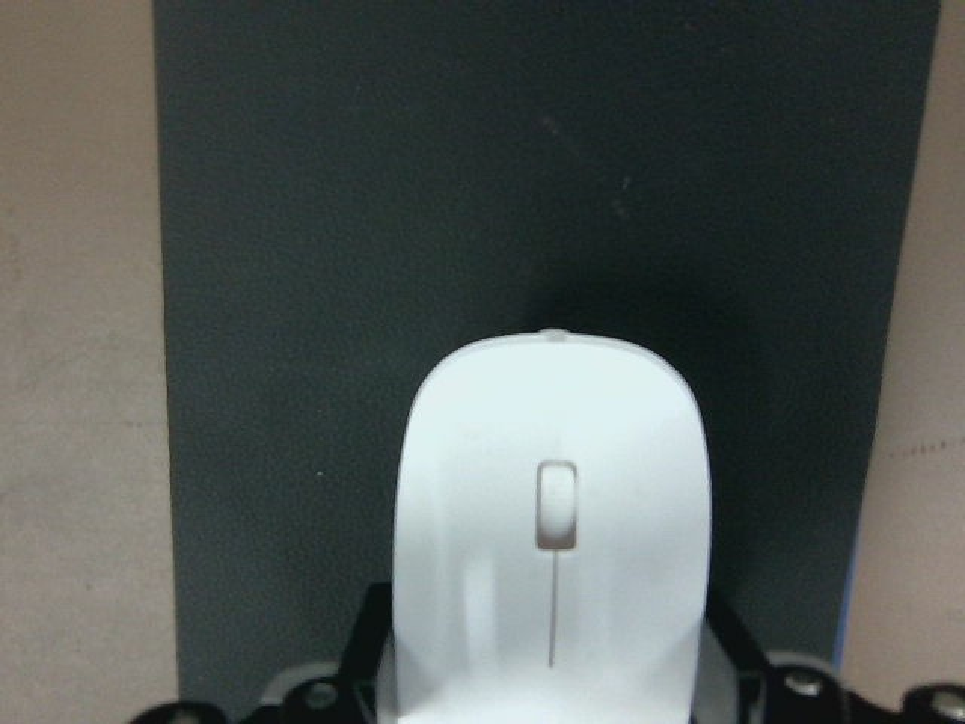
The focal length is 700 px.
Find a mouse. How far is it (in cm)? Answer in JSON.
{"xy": [551, 543], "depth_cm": 12.7}
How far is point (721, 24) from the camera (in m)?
0.15
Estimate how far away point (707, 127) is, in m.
0.15
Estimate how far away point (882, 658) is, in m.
0.18
